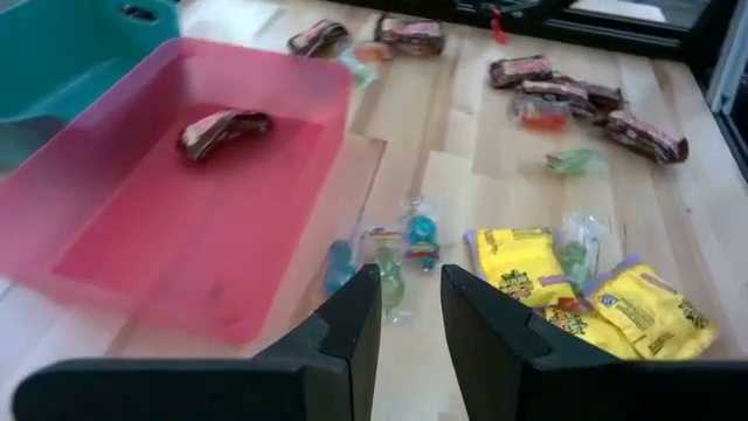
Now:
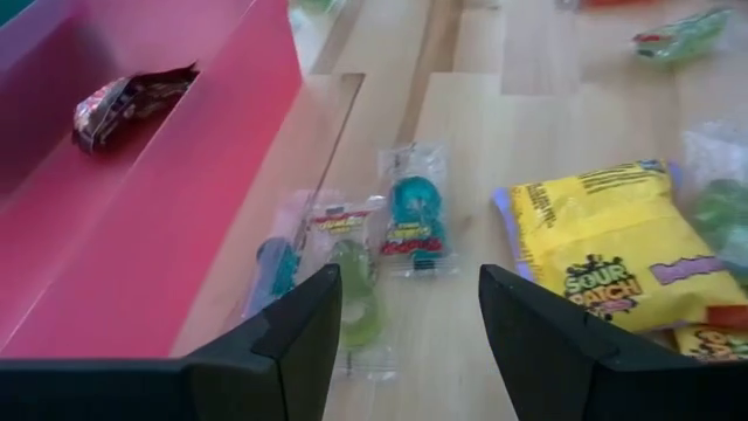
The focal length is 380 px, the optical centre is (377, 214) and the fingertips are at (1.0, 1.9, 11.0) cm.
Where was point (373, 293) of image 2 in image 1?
[401, 277]
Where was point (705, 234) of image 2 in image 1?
[564, 266]
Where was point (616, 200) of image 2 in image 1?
[527, 245]
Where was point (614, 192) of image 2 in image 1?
[526, 241]
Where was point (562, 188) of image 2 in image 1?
[502, 235]
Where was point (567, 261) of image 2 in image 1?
[501, 272]
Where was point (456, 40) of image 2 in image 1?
[446, 130]
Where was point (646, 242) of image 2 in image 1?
[538, 266]
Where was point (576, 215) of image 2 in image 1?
[507, 250]
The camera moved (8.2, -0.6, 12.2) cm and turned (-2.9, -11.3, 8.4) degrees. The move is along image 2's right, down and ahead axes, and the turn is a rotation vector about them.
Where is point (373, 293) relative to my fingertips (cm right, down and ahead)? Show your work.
Same point in image 1: (401, 277)
Lens distortion: small
Without the rotation = (401, 277) rotated by (2.9, 11.3, -8.4) degrees = (485, 249)
Parallax in x = 485 − 373 = 112 px
Pixels from centre = 485 − 377 = 108 px
Depth = (focal length × move right − pixels from centre × move ahead) / parallax = (380 × 8.2 − 108 × 12.2) / 112 = (3116 − 1317.6) / 112 = 1798.4 / 112 = 16.1 cm
Right of the camera = (x − centre x) × depth / focal length = (373 − 377) × 16.1 / 380 = -0.2 cm
Down from the camera = (y − centre y) × depth / focal length = (293 − 214) × 16.1 / 380 = 3.3 cm
Offset = (right, down, depth) − fingertips = (-0.2, 3.3, 16.1) − (1.0, 1.9, 11.0) = (-1.2, 1.4, 5.1) cm
Would the fingertips close on that exact spot? no
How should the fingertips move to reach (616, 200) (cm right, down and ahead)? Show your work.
Same point in image 1: (527, 245)
Lens distortion: small
Without the rotation = (527, 245) rotated by (2.9, 11.3, -8.4) degrees = (624, 198)
Parallax in x = 624 − 616 = 8 px, too small to triangulate
Estimated depth ≈ 14.6 cm
Right of the camera = (x − centre x) × depth / focal length = (616 − 377) × 14.6 / 380 = 9.2 cm
Down from the camera = (y − centre y) × depth / focal length = (200 − 214) × 14.6 / 380 = -0.5 cm
Offset = (right, down, depth) − fingertips = (9.2, -0.5, 14.6) − (1.0, 1.9, 11.0) = (8.2, -2.4, 3.6) cm
Would the fingertips close on that exact spot? no
